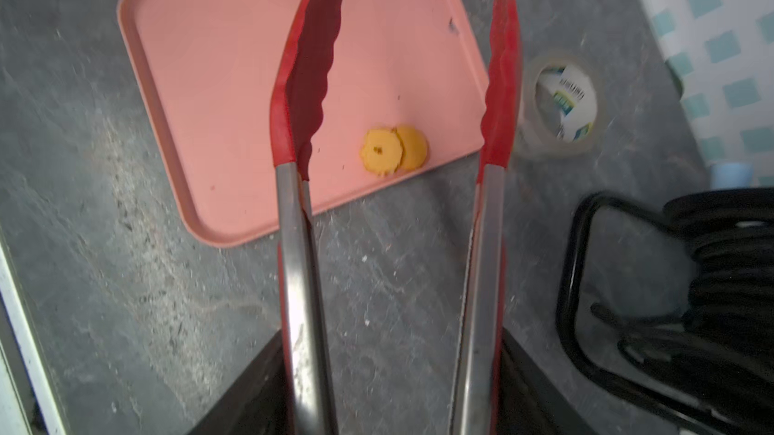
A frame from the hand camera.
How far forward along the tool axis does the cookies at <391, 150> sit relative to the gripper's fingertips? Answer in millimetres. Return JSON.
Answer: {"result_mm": 202}
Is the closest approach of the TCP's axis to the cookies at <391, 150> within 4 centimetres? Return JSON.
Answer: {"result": true}
